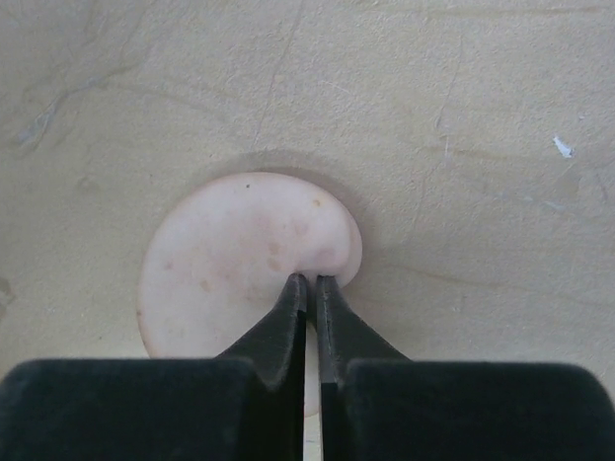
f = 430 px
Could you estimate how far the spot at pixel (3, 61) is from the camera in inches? around 6.6 inches
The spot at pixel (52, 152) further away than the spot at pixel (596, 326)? yes
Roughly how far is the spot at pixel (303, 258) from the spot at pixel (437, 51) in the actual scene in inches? around 3.3 inches
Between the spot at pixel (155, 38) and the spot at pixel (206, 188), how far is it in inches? around 2.3 inches
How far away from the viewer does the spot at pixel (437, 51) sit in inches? around 5.7 inches
